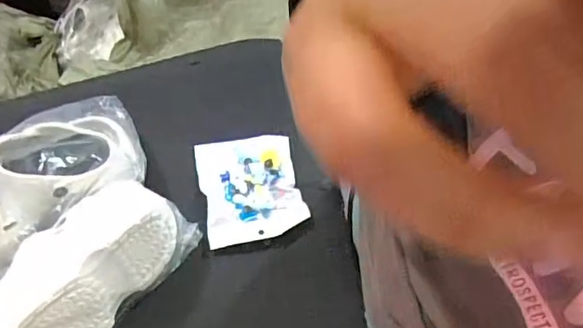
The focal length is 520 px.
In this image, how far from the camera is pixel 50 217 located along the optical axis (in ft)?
1.712

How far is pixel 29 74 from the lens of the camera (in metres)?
1.038

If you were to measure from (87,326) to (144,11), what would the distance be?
700mm

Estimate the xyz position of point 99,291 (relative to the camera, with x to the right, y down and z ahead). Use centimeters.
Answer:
(-18.6, 12.3, 48.4)

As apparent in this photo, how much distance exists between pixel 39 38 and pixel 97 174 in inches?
29.79

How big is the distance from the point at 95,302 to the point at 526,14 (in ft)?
1.613

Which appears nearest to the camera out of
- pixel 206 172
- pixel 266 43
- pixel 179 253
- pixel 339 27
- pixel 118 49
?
pixel 339 27

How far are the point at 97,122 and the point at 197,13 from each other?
1.737 ft

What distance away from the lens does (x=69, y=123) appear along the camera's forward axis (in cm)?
55.9

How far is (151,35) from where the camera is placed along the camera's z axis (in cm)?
103.3

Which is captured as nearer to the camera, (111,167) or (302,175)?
(111,167)

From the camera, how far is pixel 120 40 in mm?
1008

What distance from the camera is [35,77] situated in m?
1.015

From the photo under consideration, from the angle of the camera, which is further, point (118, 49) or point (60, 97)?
point (118, 49)

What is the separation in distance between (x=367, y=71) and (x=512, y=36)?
23 millimetres

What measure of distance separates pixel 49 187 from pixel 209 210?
0.578ft

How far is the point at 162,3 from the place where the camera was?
1023mm

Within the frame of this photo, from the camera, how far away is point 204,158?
2.080 feet

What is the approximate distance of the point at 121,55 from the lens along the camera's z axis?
1.000 m

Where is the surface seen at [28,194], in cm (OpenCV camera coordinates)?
(-26.4, 3.0, 50.0)

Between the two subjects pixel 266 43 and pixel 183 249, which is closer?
pixel 183 249

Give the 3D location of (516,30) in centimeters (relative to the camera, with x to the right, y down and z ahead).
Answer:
(2.8, -1.7, 6.9)

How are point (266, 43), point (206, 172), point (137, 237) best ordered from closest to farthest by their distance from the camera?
point (137, 237), point (206, 172), point (266, 43)
